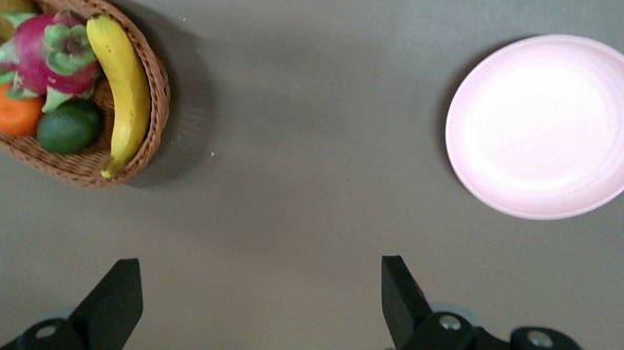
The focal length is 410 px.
To get closer to the banana seen at (109, 40), which way should the gripper slide sideways in the camera's view, left or right?
Answer: left
Say someone nudges the dragon fruit seen at (48, 60) straight toward the middle of the picture. Would it slide left or right?
Answer: right
